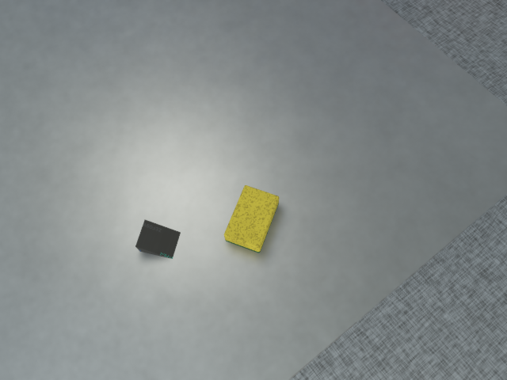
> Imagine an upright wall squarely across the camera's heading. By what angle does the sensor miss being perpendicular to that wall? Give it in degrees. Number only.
23
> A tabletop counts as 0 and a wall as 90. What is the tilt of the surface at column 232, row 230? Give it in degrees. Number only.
0
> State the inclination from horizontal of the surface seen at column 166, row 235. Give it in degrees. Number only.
27
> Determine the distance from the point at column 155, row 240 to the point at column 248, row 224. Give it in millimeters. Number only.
167
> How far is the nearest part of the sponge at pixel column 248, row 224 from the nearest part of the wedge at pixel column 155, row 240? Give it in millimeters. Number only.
83
